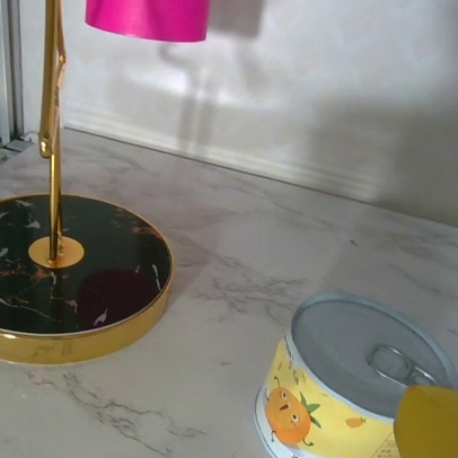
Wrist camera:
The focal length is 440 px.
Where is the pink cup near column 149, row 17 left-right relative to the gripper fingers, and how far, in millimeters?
18 millimeters to the left
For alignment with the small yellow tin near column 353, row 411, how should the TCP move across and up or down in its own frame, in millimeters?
70 millimeters to the right, 61 millimeters down
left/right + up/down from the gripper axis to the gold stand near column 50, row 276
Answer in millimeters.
76 millimeters to the left, 63 millimeters down
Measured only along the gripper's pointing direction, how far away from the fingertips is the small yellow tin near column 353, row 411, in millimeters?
56 millimeters
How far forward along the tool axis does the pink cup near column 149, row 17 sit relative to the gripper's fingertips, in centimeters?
24.1 centimeters
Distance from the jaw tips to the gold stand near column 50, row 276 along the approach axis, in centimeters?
16.1 centimeters
